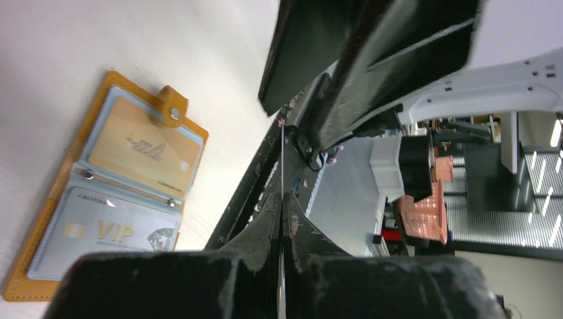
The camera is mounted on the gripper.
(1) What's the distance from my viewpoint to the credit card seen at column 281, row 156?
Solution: About 16.5 in
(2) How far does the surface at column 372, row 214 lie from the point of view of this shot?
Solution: About 32.9 in
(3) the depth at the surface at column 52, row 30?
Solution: About 7.3 in
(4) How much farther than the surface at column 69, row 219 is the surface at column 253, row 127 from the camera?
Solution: About 7.3 in
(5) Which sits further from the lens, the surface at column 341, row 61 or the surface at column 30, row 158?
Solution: The surface at column 30, row 158
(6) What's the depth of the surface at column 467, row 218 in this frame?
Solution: About 133.2 in
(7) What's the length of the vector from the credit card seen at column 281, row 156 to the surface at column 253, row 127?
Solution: About 2.8 in
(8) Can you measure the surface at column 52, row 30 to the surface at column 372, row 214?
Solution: About 31.7 in
